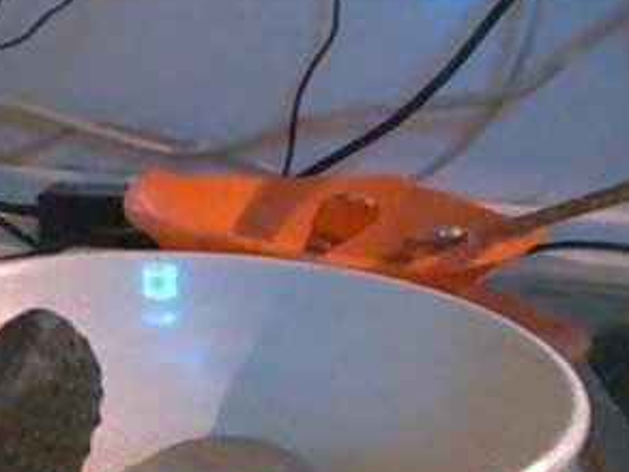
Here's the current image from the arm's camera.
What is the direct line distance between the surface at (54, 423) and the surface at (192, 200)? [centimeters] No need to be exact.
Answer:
37 cm.
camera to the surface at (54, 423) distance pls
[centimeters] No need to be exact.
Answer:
8 cm.
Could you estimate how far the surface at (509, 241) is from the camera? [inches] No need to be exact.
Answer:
15 in.
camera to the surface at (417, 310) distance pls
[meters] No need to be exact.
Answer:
0.24 m.
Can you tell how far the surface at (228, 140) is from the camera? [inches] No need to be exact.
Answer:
23 in.
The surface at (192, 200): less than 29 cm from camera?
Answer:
No.
